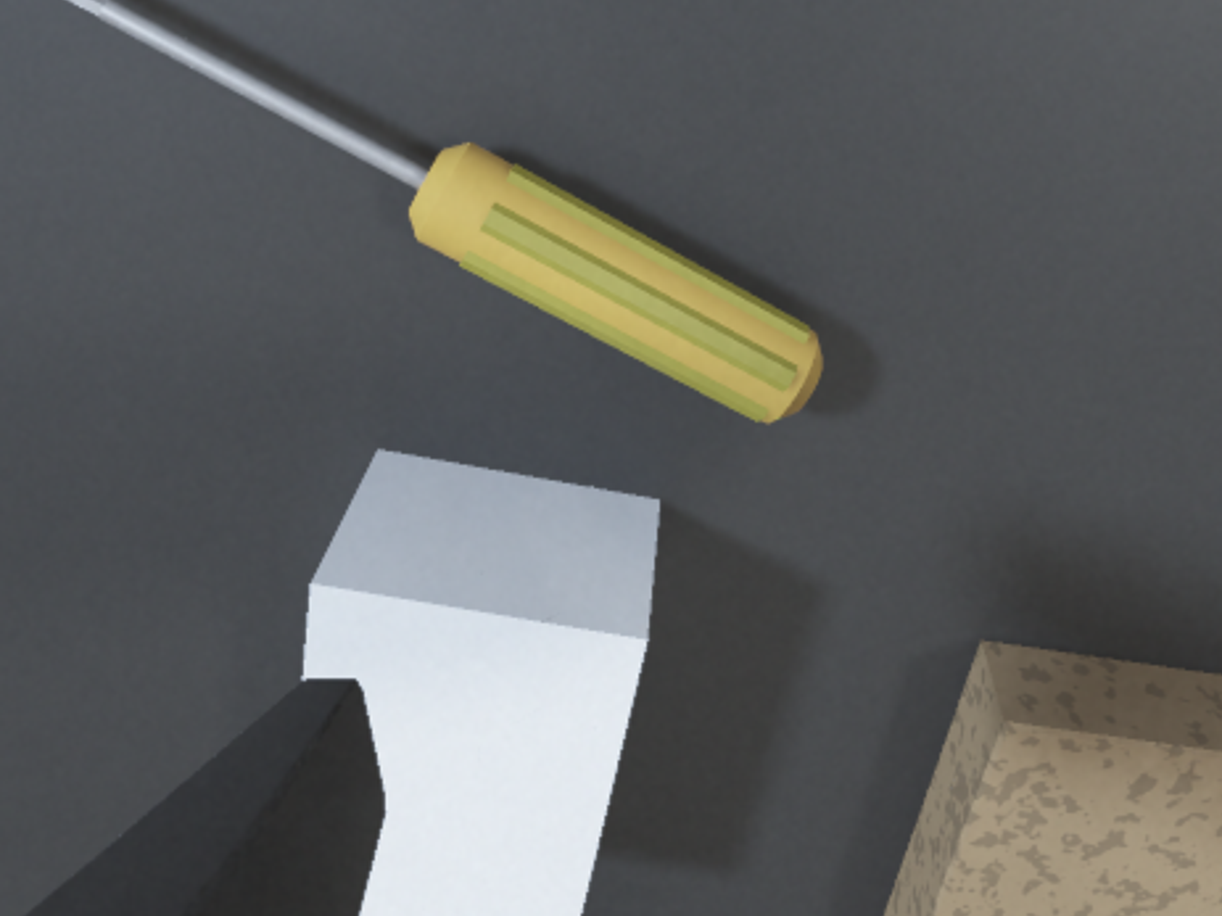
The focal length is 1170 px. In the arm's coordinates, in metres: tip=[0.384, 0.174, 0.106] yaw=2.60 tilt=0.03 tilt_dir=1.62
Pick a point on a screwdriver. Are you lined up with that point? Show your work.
Screwdriver: pixel (547, 246)
Going straight down, the gripper lands at: (817, 295)
Offset right in the image ≈ -0.039 m
Offset up in the image ≈ 0.017 m
Image right, in the arm's axes = (cos(yaw), sin(yaw)) = (cos(2.60), sin(2.60)) = (-0.857, 0.516)
Image up, in the arm's axes = (-sin(yaw), cos(yaw)) = (-0.516, -0.857)
Move = offset right × image right + offset up × image up = -0.039 × (-0.857, 0.516) + 0.017 × (-0.516, -0.857) = (0.025, -0.035) m
New position = tip + move = (0.384, 0.174) + (0.025, -0.035) = (0.409, 0.139) m
Distance to move = √(0.025² + (-0.035)²) = 0.043 m
Lined up (within 0.02 m)? 0.043 ≥ 0.02, so no
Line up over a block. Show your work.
Block: pixel (486, 679)
Going straight down, the gripper lands at: (817, 295)
Offset right in the image ≈ -0.052 m
Offset up in the image ≈ -0.045 m
Image right, in the arm's axes = (cos(yaw), sin(yaw)) = (cos(2.60), sin(2.60)) = (-0.857, 0.516)
Image up, in the arm's axes = (-sin(yaw), cos(yaw)) = (-0.516, -0.857)
Move = offset right × image right + offset up × image up = -0.052 × (-0.857, 0.516) + (-0.045) × (-0.516, -0.857) = (0.068, 0.012) m
New position = tip + move = (0.384, 0.174) + (0.068, 0.012) = (0.452, 0.186) m
Distance to move = √(0.068² + 0.012²) = 0.069 m
Lined up already (within 0.02 m)? 0.069 ≥ 0.02, so no
